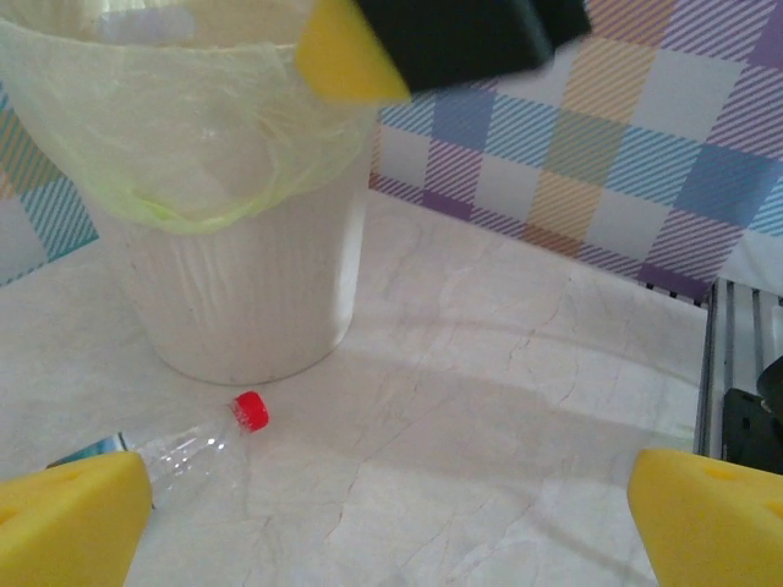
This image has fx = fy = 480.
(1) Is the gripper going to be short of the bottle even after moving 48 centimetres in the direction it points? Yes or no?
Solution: no
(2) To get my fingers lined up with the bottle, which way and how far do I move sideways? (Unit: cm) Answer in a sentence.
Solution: The TCP must translate sideways to align with the bottle, by 16.8 centimetres left.
